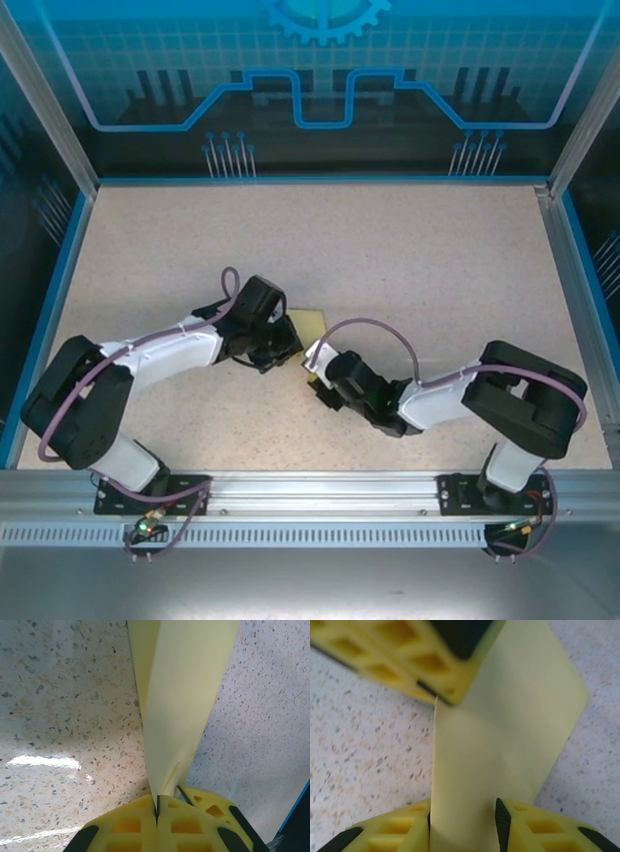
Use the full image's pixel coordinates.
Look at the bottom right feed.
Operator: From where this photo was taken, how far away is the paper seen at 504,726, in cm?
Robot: 11.2 cm.
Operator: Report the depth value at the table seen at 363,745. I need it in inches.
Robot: 4.5 in.
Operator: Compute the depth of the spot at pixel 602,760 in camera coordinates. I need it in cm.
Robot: 14.6 cm.
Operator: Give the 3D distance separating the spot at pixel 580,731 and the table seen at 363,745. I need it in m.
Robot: 0.162 m.
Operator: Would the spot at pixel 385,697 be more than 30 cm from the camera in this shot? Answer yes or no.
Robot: No.
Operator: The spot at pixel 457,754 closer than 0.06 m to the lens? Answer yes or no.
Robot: No.
